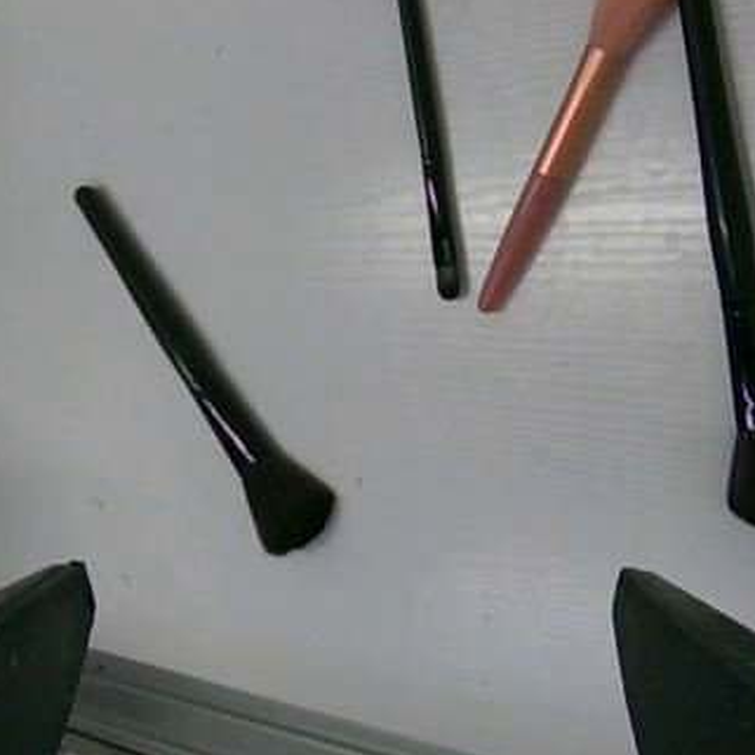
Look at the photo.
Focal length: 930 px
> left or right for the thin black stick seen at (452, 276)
Looks like right.
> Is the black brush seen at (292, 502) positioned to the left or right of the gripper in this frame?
Left, I think.
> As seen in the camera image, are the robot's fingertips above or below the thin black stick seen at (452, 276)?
The robot's fingertips appear below the thin black stick seen at (452, 276) in the camera image.
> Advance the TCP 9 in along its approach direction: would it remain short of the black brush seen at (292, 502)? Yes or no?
no
